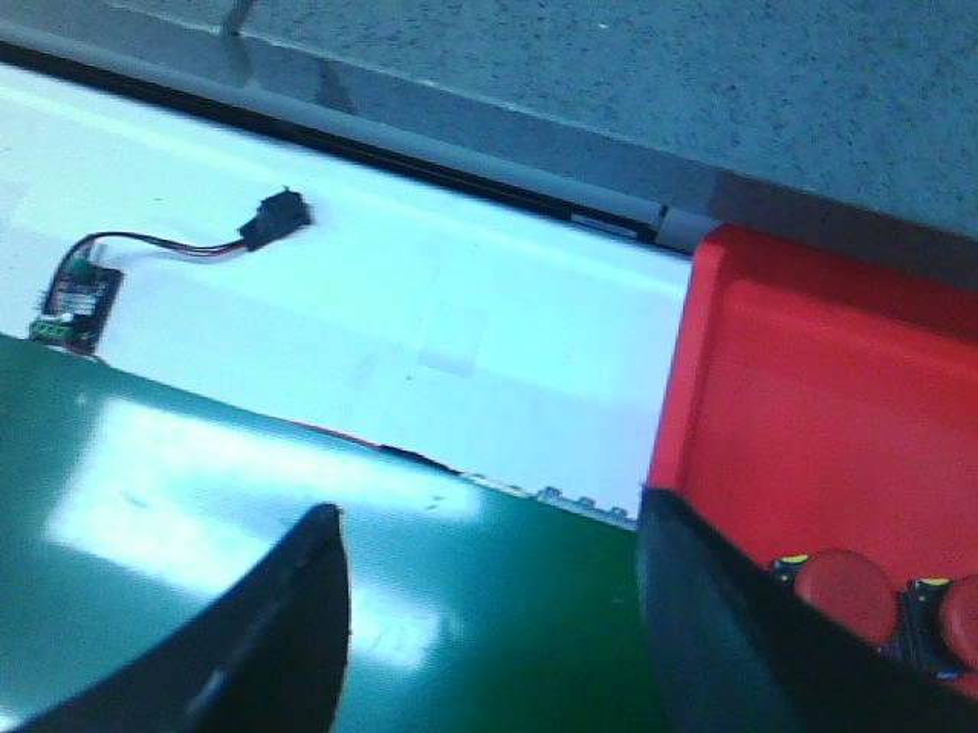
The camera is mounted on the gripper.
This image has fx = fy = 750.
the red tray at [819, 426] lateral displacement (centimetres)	right 17.0
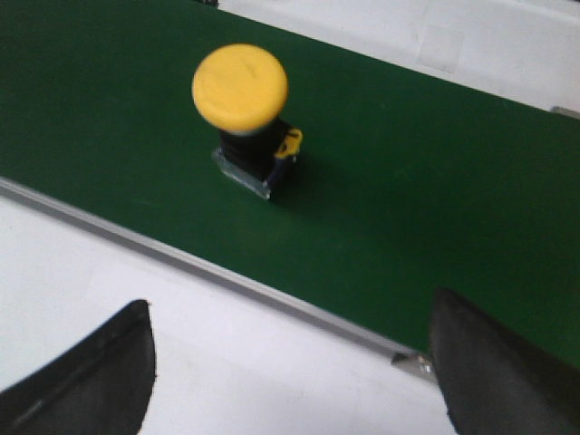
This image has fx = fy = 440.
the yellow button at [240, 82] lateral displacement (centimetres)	left 1.9
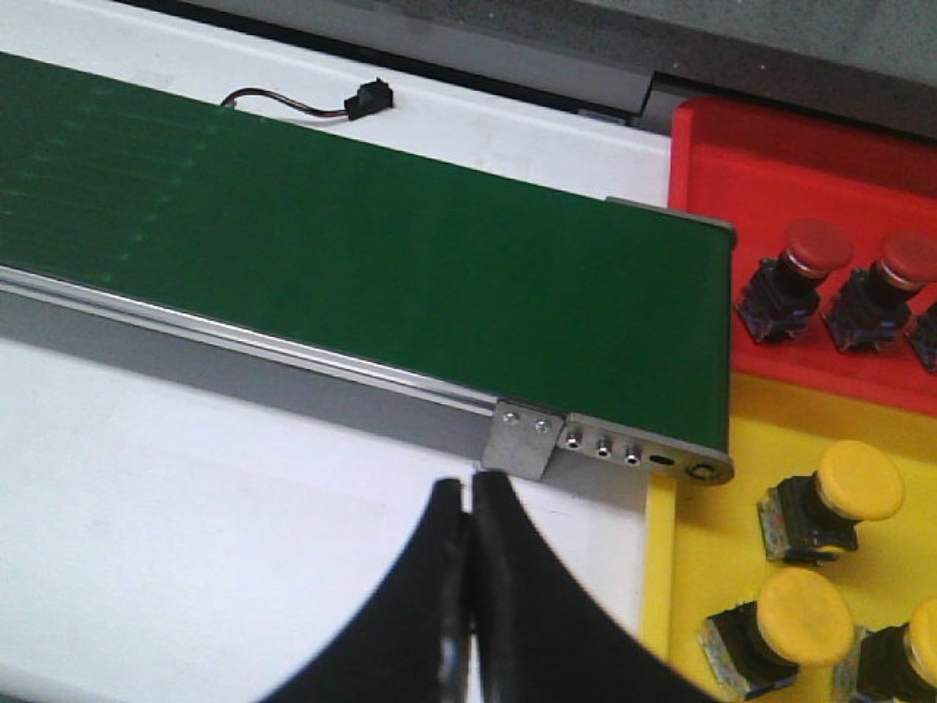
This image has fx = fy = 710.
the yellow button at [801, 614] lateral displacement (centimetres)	right 13.3
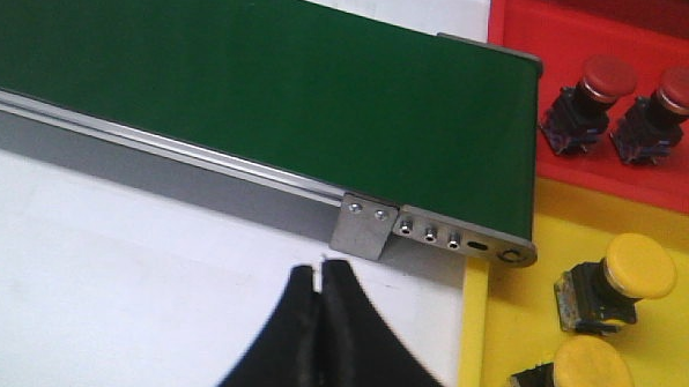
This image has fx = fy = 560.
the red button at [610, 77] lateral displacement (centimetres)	right 20.2
